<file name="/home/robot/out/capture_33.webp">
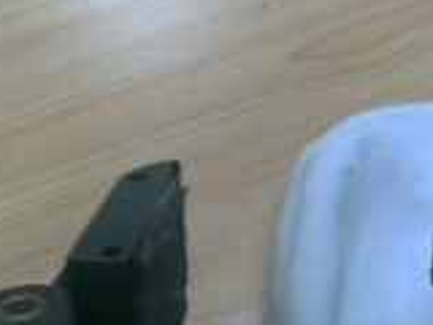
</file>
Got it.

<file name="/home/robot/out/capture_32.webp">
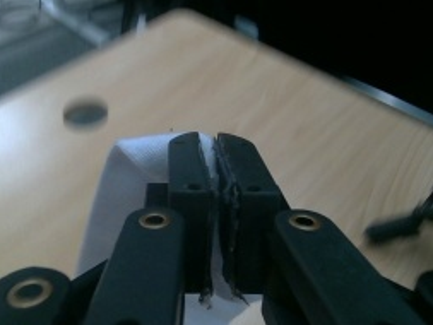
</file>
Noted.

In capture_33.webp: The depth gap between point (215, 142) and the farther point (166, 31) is 2.6 centimeters.
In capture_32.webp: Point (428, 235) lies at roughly 34.6 centimeters from the camera.
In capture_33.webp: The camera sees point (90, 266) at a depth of 7.7 centimeters.
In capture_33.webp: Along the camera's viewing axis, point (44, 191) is 15.7 centimeters out.
